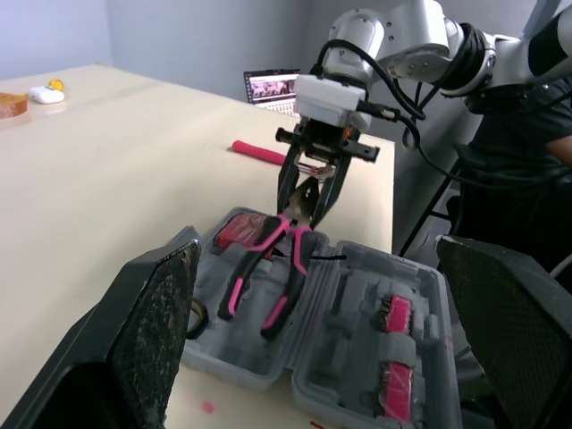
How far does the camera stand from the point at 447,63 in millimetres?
326

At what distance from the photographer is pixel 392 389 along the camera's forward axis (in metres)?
0.245

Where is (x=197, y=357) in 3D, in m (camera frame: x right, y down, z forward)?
(-0.063, 0.098, 0.242)

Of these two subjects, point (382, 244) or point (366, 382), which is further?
point (382, 244)

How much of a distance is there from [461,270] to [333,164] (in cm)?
23.7

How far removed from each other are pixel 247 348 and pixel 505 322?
0.674 ft

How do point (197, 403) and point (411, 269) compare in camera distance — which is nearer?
point (197, 403)

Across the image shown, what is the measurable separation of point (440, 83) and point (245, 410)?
0.336m

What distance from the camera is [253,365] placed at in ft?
0.802

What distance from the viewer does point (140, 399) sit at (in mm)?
63

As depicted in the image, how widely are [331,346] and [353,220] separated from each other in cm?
20.7

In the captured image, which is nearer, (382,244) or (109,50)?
(382,244)

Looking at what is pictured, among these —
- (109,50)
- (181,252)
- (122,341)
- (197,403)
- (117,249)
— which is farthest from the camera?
(109,50)

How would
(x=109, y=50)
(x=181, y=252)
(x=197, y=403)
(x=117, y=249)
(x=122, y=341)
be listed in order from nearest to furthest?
1. (x=122, y=341)
2. (x=181, y=252)
3. (x=197, y=403)
4. (x=117, y=249)
5. (x=109, y=50)

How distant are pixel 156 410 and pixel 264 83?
106.3 cm

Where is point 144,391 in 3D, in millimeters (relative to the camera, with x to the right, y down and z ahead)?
(-27, 33, 65)

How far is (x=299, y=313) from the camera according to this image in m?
0.284

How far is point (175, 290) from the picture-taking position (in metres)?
0.082

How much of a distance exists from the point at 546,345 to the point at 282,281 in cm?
26.1

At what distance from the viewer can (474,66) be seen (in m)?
0.338

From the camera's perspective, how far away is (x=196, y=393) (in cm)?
22.6

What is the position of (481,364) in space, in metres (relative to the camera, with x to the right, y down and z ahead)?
(0.045, 0.034, 0.081)

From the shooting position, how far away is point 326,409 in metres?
0.223
